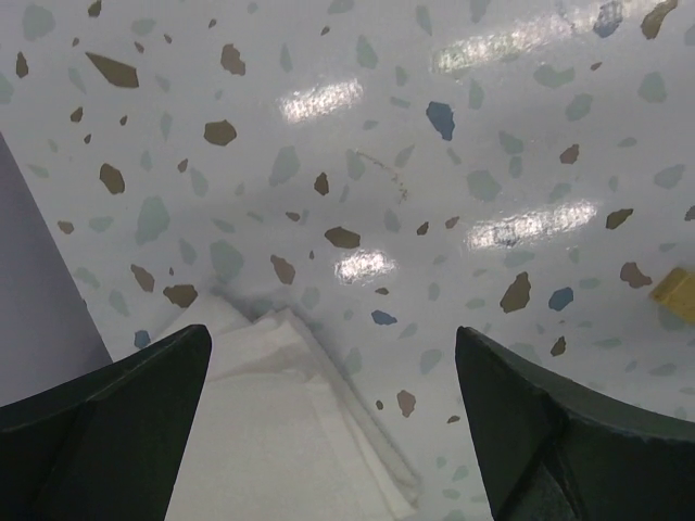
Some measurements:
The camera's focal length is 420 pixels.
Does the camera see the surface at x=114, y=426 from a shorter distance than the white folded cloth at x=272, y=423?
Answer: yes
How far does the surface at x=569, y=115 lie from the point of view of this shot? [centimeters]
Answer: Its depth is about 21.6 centimeters.
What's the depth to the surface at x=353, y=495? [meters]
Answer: 0.272 meters, roughly.
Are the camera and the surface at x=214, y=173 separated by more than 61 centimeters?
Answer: no
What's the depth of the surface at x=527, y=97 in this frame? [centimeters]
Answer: Around 21.6 centimeters.
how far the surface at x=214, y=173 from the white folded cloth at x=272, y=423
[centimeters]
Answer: The distance is about 15.6 centimeters.
